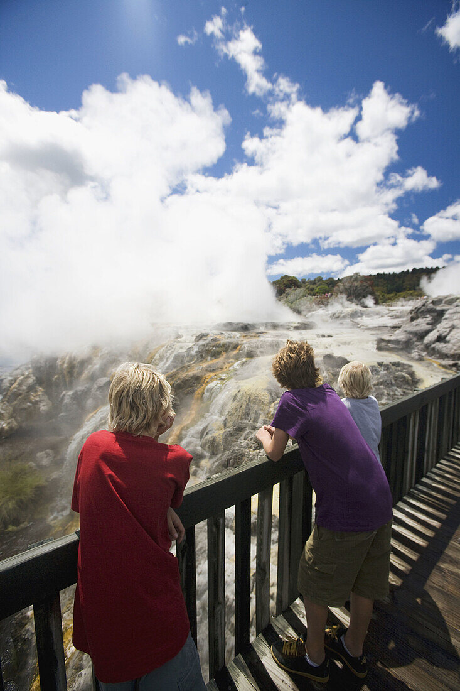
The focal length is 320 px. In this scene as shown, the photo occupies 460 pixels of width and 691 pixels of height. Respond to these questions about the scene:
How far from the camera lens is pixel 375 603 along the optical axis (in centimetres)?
210

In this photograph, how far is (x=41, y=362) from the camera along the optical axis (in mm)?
18375

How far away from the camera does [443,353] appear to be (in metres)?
12.4

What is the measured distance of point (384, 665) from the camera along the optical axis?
1721 millimetres

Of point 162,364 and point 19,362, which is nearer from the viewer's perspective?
point 162,364

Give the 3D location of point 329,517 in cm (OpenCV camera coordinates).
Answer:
(46, 79, 149)

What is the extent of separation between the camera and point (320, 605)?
154cm

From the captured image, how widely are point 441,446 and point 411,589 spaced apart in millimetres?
2269

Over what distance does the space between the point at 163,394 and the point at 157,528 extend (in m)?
0.43

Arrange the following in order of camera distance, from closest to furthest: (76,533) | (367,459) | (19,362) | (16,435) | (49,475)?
(76,533)
(367,459)
(49,475)
(16,435)
(19,362)

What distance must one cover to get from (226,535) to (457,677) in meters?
4.64

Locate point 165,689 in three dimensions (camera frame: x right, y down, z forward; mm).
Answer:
(-207, 1113, 1051)

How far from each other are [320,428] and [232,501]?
1.80 ft

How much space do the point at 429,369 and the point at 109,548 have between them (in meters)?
12.6

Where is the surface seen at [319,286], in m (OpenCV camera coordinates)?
(11.29, -7.44, 41.09)

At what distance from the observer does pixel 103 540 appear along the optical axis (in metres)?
0.97

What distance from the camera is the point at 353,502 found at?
147cm

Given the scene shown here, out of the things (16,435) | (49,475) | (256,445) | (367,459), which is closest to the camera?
(367,459)

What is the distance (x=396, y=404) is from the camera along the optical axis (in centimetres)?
272

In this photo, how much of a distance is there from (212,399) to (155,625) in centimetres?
922

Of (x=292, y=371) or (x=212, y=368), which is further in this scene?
(x=212, y=368)

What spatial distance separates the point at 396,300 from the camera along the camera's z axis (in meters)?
31.5

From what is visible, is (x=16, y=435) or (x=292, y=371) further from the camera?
(x=16, y=435)
